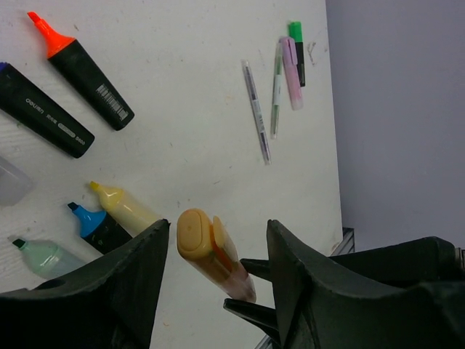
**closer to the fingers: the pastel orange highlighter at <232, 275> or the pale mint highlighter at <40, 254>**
the pastel orange highlighter

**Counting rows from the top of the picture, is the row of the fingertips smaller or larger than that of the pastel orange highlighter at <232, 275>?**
smaller

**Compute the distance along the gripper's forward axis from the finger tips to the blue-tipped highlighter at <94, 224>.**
about 44 millimeters

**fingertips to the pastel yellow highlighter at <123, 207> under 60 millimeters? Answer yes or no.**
no

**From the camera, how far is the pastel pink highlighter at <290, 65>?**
about 461 millimeters

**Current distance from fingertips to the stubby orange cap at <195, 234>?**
about 32 millimeters

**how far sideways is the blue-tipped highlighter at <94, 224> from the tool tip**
107 millimeters left

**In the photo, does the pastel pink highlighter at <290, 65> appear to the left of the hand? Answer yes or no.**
no

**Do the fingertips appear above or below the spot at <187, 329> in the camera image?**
above

